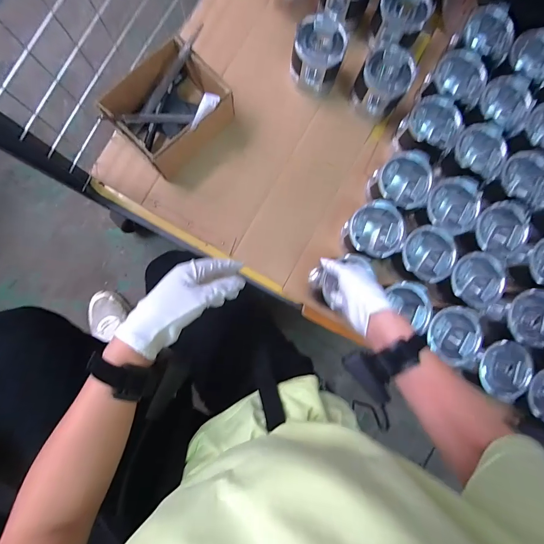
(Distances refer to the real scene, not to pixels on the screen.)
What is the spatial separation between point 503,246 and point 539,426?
1.197 feet

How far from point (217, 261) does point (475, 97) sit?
592 mm

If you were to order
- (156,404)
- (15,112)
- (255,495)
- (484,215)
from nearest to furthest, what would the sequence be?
1. (255,495)
2. (156,404)
3. (15,112)
4. (484,215)

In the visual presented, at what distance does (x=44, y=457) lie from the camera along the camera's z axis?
0.970ft

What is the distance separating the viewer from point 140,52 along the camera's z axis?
22.90 inches

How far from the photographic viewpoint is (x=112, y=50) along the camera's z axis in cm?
52.2

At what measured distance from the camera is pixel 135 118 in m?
0.545

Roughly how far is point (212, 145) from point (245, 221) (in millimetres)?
165

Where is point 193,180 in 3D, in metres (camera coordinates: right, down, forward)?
(-0.158, -0.183, 0.613)

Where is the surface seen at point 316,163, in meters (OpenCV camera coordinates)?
(0.092, -0.223, 0.634)

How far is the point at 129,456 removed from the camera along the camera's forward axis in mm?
343

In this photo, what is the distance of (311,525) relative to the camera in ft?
0.633

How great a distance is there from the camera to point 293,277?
63.1cm

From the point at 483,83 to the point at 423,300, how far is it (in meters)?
0.425

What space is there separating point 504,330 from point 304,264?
38.5 centimetres

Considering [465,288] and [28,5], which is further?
[465,288]

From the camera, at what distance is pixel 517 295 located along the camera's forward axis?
54.3 cm

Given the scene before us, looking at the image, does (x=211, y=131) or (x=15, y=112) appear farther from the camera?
(x=211, y=131)

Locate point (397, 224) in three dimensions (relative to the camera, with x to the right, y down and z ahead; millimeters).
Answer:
(224, -85, 547)

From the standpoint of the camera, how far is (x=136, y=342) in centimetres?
30.9

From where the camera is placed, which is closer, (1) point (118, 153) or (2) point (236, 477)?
(2) point (236, 477)

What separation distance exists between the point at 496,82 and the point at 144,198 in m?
0.706

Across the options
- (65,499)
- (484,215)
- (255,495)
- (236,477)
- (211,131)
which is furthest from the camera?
(211,131)
